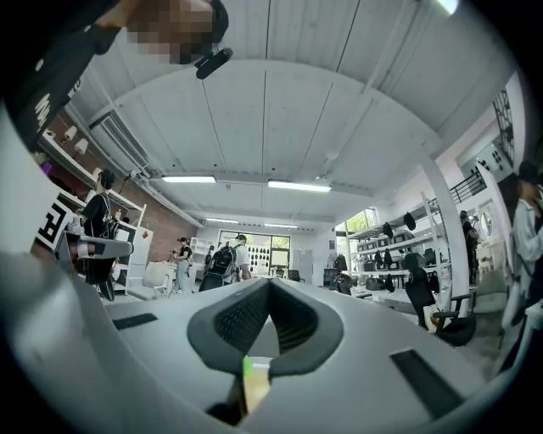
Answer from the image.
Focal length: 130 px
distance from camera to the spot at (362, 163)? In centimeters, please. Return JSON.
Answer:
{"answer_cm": 197.8}
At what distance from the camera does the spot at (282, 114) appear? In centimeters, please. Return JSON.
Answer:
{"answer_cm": 141.8}
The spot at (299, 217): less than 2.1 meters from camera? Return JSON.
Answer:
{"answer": false}
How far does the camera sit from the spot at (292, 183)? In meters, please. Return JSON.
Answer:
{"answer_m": 2.211}
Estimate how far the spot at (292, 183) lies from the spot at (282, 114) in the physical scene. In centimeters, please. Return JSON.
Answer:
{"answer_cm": 112.3}
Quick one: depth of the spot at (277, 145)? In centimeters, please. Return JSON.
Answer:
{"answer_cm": 190.7}
